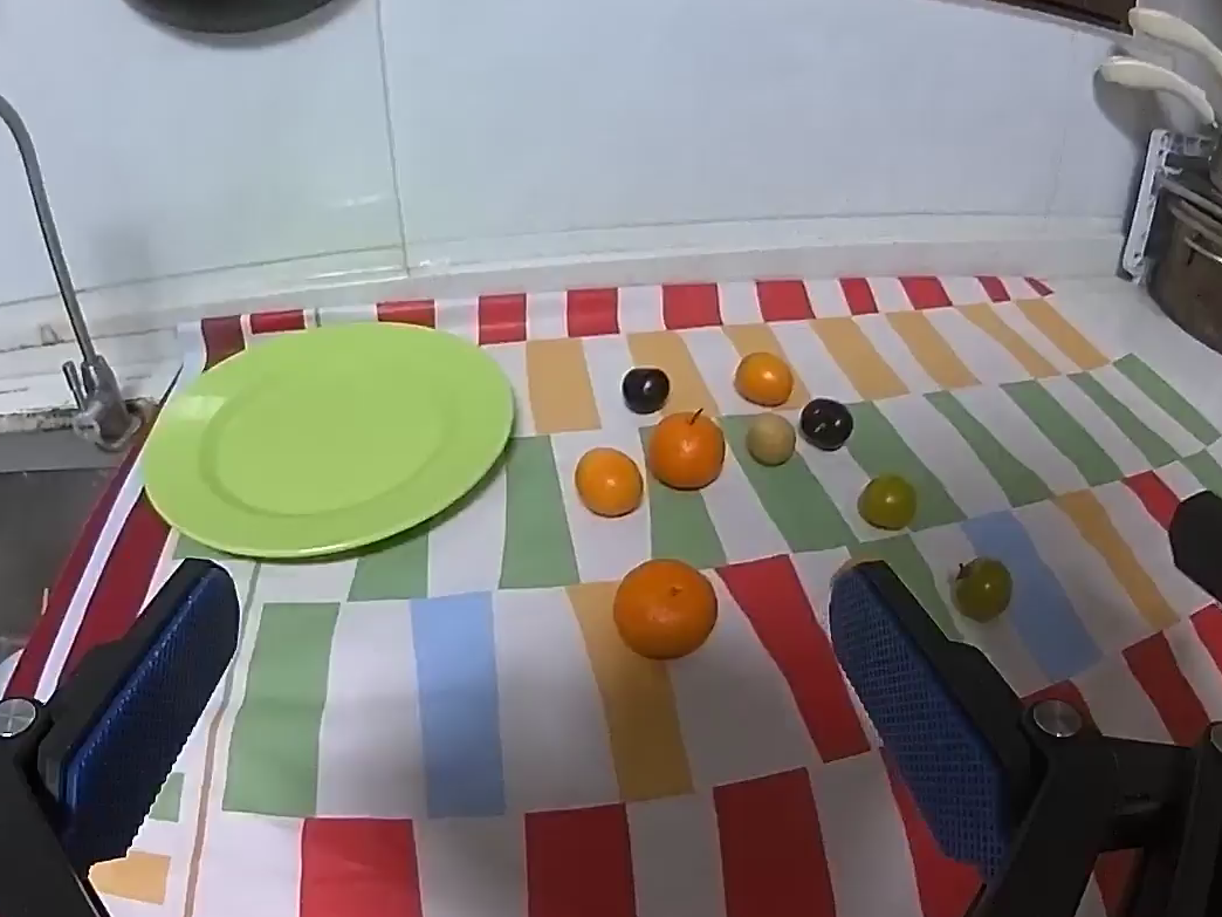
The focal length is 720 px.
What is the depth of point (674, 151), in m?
0.49
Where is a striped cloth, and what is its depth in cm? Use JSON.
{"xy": [447, 842], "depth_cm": 20.7}
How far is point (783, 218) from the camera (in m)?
0.53
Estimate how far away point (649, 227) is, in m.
0.52
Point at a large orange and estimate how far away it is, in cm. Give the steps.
Pixel: (661, 603)
Endpoints: (613, 609), (718, 609)
Span in pixels = 718 - 613 = 105 px
Physical span: about 4.1 cm
Depth = focal length * physical span / span in pixels = 720 * 4.1 / 105 = 28.1 cm
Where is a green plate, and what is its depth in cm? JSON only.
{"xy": [323, 440], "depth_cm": 40.5}
